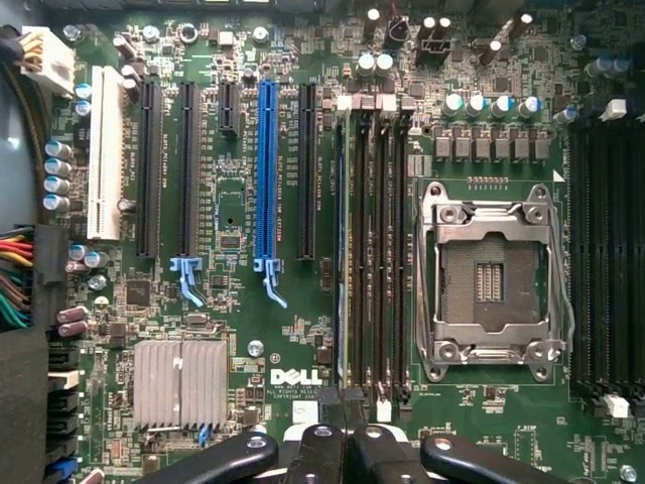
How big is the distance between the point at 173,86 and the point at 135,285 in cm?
10.7

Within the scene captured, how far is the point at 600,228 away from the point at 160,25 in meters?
0.26

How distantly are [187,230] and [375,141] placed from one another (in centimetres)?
10.6

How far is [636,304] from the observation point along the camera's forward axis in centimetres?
20.5

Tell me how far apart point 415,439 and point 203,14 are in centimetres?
25.1

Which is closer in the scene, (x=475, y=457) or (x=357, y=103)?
(x=475, y=457)

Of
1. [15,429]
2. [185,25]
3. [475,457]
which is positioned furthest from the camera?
[185,25]

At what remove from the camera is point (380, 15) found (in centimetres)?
21.0

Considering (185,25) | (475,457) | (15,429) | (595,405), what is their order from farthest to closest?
(185,25), (595,405), (15,429), (475,457)

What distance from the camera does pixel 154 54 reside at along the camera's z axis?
210mm

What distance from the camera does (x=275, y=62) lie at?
0.21m

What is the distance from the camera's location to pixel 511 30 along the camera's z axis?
0.688 feet

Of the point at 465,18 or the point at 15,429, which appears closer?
the point at 15,429

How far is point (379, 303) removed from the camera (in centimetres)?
20.4

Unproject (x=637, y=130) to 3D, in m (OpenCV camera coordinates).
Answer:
(0.165, -0.061, 0.205)

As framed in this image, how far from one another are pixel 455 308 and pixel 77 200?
205 mm

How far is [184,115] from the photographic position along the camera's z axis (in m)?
0.20

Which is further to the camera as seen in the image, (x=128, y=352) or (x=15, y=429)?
(x=128, y=352)

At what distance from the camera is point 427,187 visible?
0.686 feet

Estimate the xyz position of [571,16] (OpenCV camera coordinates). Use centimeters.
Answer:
(13.6, -12.5, 21.3)

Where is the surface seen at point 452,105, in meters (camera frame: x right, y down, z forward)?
(0.067, -0.073, 0.204)

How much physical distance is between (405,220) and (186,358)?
13.0cm

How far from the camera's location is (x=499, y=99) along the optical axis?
204mm
